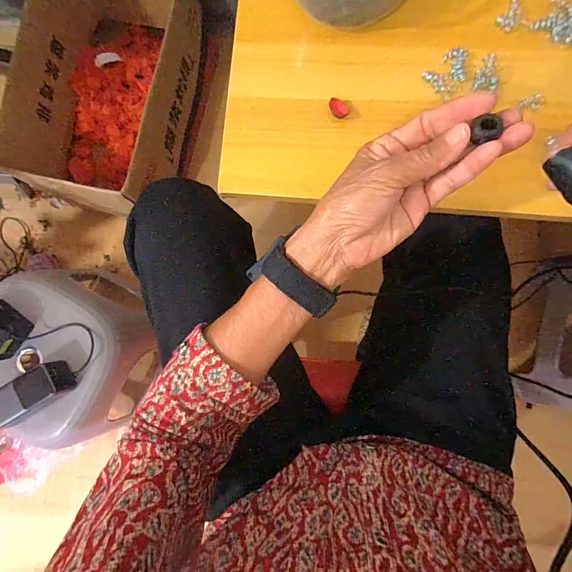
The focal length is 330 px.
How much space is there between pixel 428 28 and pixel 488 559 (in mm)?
470

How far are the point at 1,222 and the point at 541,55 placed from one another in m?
1.155

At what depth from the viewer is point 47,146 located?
776 mm

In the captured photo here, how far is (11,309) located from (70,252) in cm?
35.8

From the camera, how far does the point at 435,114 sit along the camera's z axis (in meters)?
0.235

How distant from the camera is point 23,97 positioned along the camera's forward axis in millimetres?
725

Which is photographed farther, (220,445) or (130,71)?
(130,71)

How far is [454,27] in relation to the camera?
32.5 cm

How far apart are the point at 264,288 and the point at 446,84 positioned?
24.6 cm

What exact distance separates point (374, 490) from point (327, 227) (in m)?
0.232

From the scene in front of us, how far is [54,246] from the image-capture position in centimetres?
85.6

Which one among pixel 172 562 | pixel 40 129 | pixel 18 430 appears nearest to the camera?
pixel 172 562

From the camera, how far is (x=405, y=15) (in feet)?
1.085

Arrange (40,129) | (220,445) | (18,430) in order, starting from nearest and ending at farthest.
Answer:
(220,445), (18,430), (40,129)

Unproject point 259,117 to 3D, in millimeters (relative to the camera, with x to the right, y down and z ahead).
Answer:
(-27, -157, 315)

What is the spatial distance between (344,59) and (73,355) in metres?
0.556

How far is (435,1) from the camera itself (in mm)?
329

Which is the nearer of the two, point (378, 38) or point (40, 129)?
point (378, 38)

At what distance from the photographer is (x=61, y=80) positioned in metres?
0.766

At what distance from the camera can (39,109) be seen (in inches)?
29.57

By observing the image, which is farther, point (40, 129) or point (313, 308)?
point (40, 129)

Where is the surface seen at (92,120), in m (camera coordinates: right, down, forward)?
(-0.489, -0.413, 0.810)

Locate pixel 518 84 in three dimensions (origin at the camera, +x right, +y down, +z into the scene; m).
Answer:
(0.208, -0.181, 0.322)
